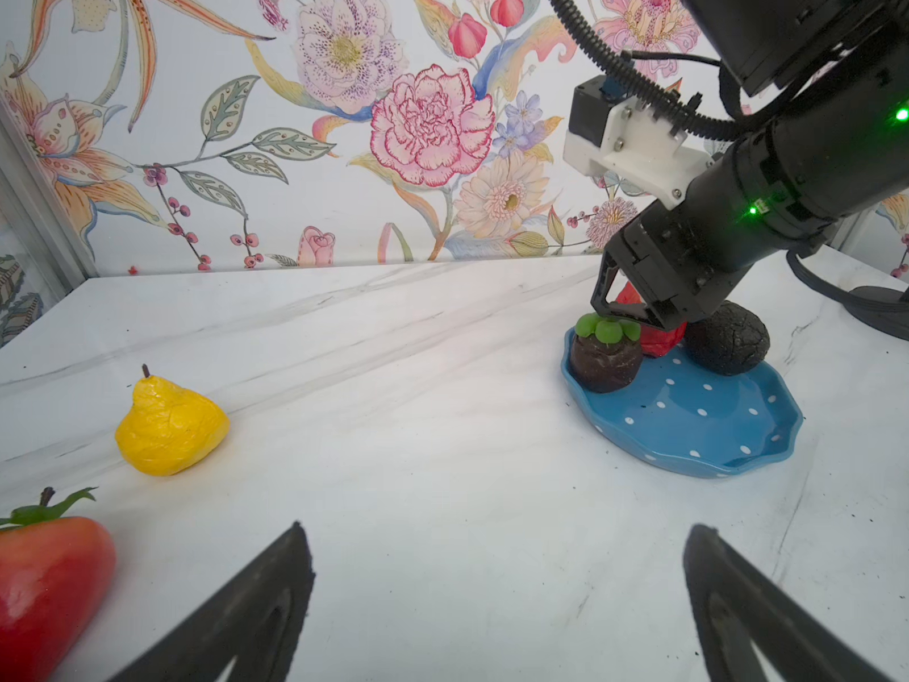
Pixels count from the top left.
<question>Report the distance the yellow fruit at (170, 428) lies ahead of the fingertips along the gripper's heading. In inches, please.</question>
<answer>approx. 4.8 in</answer>
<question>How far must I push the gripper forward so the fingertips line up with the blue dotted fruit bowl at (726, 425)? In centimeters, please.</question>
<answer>approx. 18.0 cm</answer>
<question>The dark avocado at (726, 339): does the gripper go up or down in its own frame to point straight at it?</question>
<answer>down</answer>
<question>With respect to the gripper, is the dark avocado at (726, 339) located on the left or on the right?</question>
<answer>right</answer>
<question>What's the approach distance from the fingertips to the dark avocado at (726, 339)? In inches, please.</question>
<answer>approx. 8.9 in</answer>
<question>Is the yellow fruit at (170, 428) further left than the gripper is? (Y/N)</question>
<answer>Y</answer>
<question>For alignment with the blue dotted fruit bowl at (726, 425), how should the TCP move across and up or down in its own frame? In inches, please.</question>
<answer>7.2 in right; 4.5 in down</answer>
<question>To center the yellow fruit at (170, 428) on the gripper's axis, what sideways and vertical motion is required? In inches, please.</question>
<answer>8.0 in left; 2.7 in down</answer>
